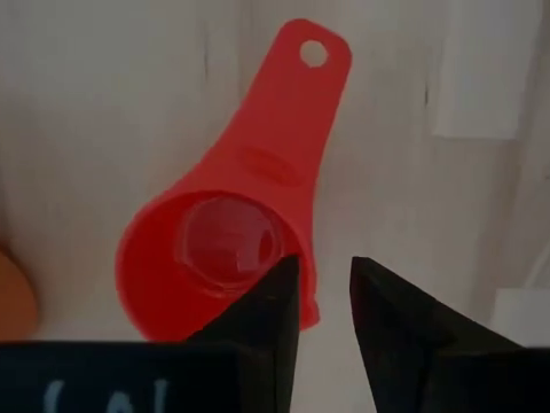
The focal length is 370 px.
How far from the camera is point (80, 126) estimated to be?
173 millimetres

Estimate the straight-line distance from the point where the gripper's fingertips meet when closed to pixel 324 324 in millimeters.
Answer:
97

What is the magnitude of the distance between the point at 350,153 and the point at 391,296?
0.108 metres

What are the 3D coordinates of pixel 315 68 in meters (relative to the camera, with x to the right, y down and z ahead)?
(0.017, -0.059, 0.157)

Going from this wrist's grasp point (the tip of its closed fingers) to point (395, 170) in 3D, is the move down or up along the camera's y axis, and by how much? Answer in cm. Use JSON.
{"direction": "up", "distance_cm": 3.7}

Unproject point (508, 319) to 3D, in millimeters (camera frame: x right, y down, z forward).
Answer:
(128, 62, 194)

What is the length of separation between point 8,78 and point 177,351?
18.4cm

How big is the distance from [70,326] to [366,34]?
0.670ft

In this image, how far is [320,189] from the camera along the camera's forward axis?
178 millimetres

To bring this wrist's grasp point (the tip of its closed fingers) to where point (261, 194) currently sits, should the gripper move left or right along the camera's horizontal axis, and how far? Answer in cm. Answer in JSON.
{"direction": "left", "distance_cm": 2.1}

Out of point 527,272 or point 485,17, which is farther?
point 527,272

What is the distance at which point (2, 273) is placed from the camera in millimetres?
176

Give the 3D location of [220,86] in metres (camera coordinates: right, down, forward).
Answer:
(-0.024, -0.053, 0.167)

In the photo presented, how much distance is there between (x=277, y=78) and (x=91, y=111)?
86 millimetres

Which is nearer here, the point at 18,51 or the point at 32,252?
the point at 18,51

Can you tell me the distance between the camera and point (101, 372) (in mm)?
35

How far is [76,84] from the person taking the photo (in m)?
0.168

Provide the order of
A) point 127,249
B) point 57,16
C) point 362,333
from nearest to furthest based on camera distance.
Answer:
1. point 362,333
2. point 127,249
3. point 57,16

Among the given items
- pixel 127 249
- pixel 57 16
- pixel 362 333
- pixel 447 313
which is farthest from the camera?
pixel 57 16

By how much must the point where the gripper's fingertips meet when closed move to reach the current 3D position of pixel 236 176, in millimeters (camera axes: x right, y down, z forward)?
(-31, -31, 31)

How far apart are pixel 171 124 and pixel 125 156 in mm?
26

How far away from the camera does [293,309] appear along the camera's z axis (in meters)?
0.079

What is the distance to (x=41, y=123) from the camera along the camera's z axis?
173mm

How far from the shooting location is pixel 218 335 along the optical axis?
0.061m

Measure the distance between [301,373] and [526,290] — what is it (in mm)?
130

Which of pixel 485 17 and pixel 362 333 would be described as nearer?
pixel 362 333

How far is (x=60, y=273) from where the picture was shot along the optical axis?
0.190m
